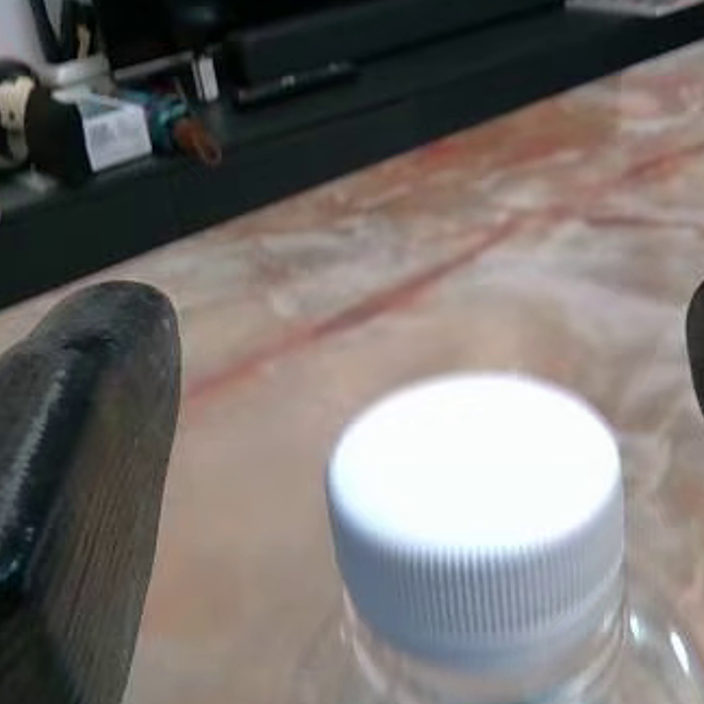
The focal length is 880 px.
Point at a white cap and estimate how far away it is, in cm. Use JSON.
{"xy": [476, 485], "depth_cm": 8.1}
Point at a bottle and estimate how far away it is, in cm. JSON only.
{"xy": [457, 665], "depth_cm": 8.4}
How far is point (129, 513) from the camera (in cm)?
7.9
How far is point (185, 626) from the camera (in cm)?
24.3
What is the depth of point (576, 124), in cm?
55.0
